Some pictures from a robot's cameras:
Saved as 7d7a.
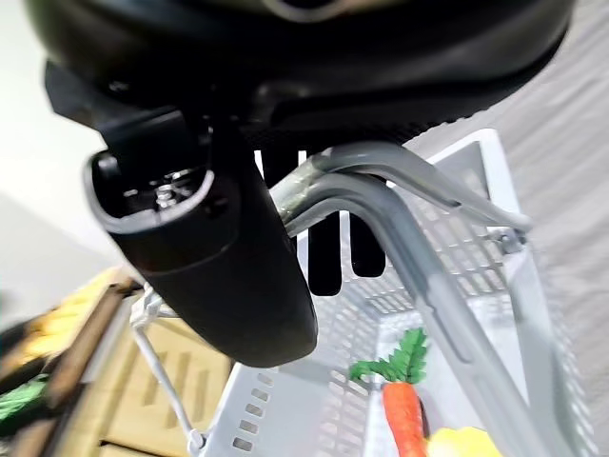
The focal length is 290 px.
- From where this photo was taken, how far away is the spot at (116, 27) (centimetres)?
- 3.9 cm.
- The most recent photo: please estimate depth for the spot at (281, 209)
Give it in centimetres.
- 7.8 cm.
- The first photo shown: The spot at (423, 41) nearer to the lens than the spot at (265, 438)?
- Yes.
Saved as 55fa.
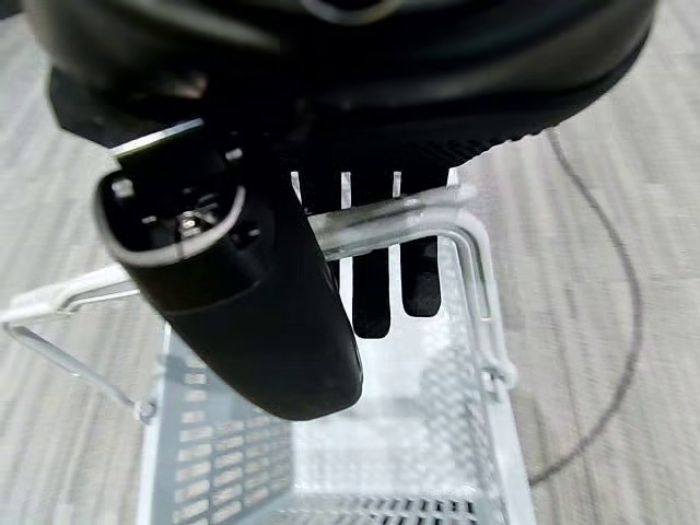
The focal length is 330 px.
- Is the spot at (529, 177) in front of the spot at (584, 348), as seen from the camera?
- No.
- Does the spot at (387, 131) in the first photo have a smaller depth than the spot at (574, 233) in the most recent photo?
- Yes.
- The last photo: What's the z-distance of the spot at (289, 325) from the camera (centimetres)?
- 6.9 cm.
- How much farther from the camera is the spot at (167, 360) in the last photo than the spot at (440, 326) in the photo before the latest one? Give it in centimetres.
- 20.9 cm.
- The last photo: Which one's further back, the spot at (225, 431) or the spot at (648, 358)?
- The spot at (648, 358).
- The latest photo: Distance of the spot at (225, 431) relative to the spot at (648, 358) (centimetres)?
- 65.1 cm.
